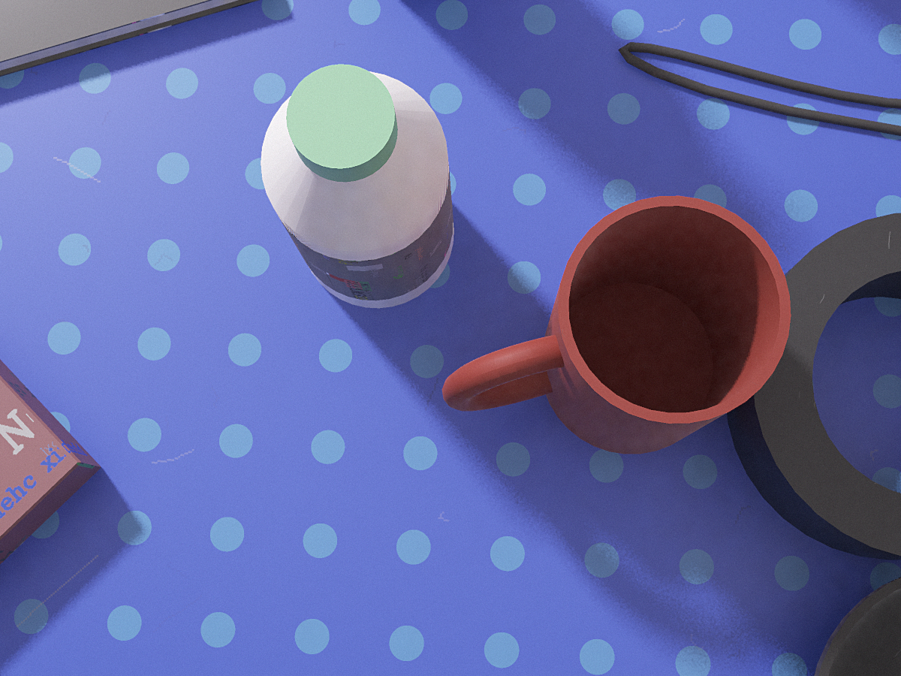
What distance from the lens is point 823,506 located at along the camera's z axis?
42.0cm

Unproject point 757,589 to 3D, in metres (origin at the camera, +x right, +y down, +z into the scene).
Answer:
(0.109, 0.089, 0.463)

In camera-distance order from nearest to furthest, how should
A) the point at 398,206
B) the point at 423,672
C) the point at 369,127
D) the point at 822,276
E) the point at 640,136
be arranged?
the point at 369,127 < the point at 398,206 < the point at 822,276 < the point at 423,672 < the point at 640,136

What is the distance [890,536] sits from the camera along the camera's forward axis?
16.46 inches

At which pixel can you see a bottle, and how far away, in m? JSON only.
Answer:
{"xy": [362, 185], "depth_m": 0.373}

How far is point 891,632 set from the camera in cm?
45.3

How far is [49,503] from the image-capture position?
45.9 centimetres

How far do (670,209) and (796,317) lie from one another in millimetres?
80

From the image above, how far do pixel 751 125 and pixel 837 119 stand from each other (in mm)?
31

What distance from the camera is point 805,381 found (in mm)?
427

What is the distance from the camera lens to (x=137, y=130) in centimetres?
49.7

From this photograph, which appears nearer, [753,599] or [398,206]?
[398,206]

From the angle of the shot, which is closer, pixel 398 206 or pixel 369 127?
pixel 369 127

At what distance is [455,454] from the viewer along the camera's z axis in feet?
1.554

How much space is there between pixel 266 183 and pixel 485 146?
0.122m

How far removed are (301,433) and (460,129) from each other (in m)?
0.129

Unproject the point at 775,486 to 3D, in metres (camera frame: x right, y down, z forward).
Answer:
(0.110, 0.050, 0.441)

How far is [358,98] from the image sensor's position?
359 mm
